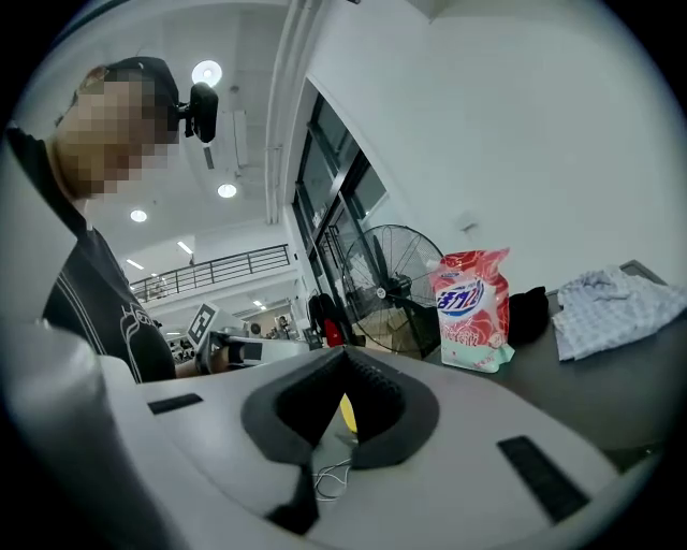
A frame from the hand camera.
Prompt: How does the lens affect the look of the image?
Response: Fisheye distortion with dark corners

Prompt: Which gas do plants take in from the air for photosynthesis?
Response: Carbon dioxide

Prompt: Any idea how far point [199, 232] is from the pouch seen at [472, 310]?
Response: approximately 7.4 m

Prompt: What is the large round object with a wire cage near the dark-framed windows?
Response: Fan

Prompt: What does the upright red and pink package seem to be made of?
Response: It seems to be made of thin, flexible plastic.

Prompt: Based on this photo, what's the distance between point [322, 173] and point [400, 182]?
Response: approximately 2.5 m

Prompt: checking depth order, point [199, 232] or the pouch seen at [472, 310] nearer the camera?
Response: the pouch seen at [472, 310]

